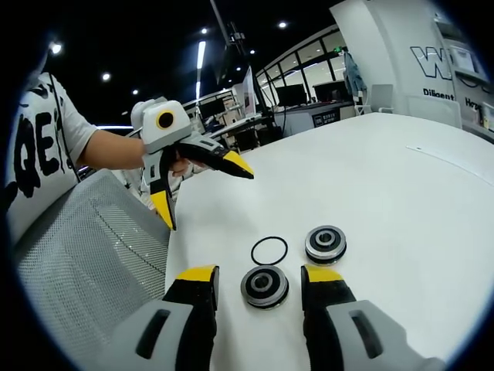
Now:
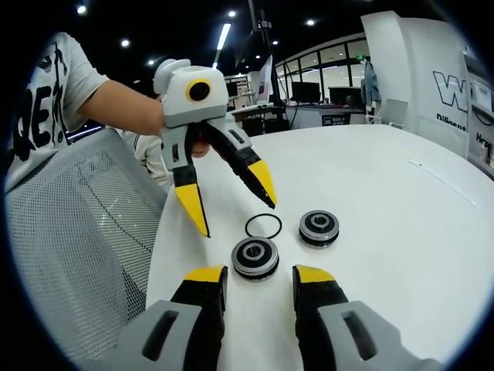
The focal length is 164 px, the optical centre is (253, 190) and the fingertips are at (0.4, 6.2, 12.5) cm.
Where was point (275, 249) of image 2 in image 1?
[283, 275]
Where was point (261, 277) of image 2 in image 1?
[272, 306]
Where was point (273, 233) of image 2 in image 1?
[280, 257]
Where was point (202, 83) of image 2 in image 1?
[166, 113]
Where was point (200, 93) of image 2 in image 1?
[167, 121]
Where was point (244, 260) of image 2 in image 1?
[253, 292]
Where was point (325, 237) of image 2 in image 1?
[333, 255]
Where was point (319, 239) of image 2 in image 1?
[327, 258]
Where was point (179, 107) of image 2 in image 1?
[154, 135]
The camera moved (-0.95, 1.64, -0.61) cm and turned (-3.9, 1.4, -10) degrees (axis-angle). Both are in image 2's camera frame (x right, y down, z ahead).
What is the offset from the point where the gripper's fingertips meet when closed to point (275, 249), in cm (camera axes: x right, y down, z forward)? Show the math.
Same point in image 1: (283, 275)
Lens distortion: too large to triangulate
Depth: about 14.0 cm
Right of the camera: about 2.0 cm
Down from the camera: about 5.3 cm
From the fingertips = (right, down, depth) - fingertips = (2.0, 5.3, 14.0) - (0.4, 6.2, 12.5) = (1.6, -0.9, 1.5) cm
Between the fingers? maybe
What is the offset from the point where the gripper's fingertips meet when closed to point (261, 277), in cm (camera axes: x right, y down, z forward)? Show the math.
Same point in image 1: (272, 306)
Lens distortion: too large to triangulate
Depth: about 12.8 cm
Right of the camera: about 0.7 cm
Down from the camera: about 7.5 cm
From the fingertips = (right, down, depth) - fingertips = (0.7, 7.5, 12.8) - (0.4, 6.2, 12.5) = (0.3, 1.3, 0.3) cm
Between the fingers? maybe
